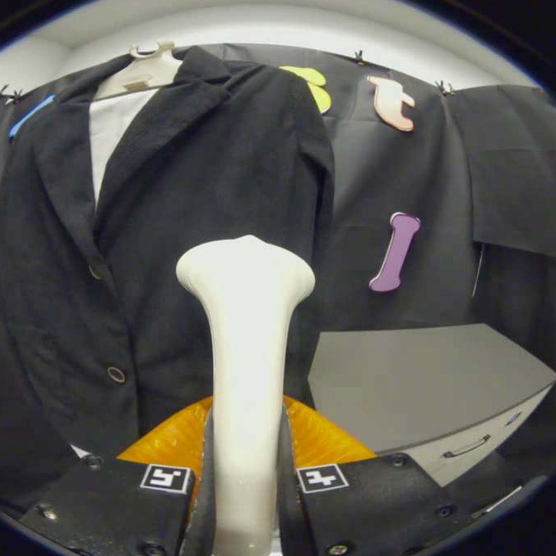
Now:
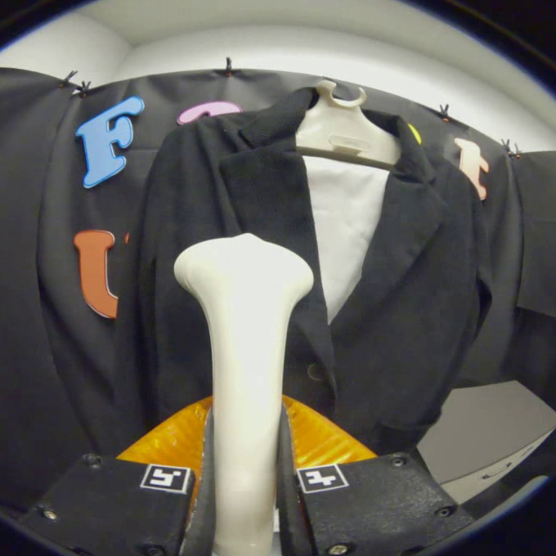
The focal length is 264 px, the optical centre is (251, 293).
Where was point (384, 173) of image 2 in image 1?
[157, 89]
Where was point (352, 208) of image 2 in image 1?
[122, 124]
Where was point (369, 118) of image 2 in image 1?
[176, 57]
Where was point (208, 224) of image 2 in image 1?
[24, 172]
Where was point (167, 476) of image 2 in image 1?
on the gripper
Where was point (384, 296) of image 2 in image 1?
[132, 184]
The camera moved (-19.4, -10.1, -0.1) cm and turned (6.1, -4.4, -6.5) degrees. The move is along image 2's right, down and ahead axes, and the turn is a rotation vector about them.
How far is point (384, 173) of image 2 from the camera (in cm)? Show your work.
Match in image 1: (157, 89)
Lens distortion: too large to triangulate
Depth by eye: about 21.8 cm
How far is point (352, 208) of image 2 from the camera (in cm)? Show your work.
Match in image 1: (122, 124)
Lens distortion: too large to triangulate
Depth by eye: about 22.4 cm
